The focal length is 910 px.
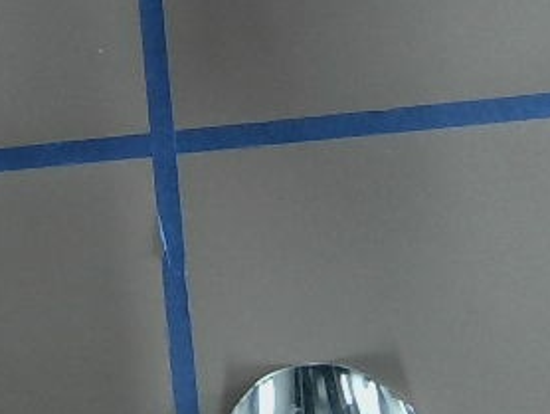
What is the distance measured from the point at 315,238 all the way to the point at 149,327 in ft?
0.254

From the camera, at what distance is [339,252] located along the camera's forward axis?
0.380 metres

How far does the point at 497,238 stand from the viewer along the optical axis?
382 millimetres

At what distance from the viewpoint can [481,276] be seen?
38.3 centimetres

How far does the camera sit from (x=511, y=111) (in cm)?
38.1

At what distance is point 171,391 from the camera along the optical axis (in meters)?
0.379

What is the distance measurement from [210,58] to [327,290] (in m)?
0.106

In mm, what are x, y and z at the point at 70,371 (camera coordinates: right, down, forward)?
(-85, 68, 378)

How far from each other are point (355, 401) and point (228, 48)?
5.87 inches

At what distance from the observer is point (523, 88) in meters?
0.381

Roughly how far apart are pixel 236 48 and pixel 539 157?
12.8cm

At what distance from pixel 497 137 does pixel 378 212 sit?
56 millimetres

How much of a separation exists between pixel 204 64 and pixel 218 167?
0.043 metres

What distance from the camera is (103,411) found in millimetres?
379

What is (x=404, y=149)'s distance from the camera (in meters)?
0.380

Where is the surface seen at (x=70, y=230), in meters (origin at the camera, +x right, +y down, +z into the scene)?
(-0.085, 0.010, 0.376)

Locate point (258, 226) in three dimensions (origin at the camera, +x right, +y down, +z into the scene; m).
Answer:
(-0.007, 0.008, 0.379)

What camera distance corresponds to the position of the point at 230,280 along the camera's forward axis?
1.244 ft
